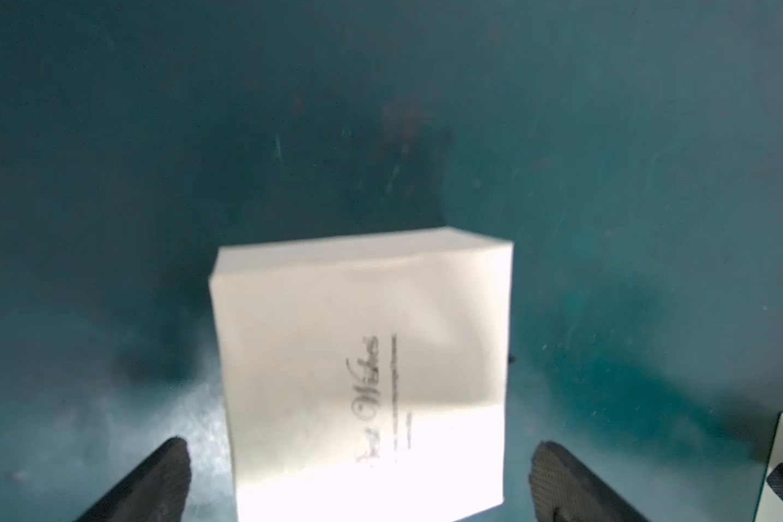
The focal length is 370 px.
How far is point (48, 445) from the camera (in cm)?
10.4
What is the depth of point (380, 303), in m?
0.084
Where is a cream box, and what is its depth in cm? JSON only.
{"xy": [353, 338], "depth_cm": 8.4}
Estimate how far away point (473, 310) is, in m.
0.092
